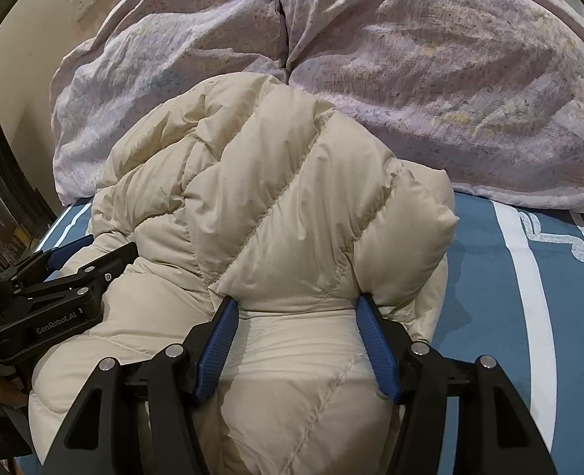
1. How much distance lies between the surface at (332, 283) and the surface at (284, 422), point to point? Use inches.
2.5
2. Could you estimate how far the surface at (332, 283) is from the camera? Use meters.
0.108
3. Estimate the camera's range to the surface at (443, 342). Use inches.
4.6
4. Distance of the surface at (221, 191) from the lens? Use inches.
4.2
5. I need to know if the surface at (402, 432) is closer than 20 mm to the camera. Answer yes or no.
No.
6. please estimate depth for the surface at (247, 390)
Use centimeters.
8.3
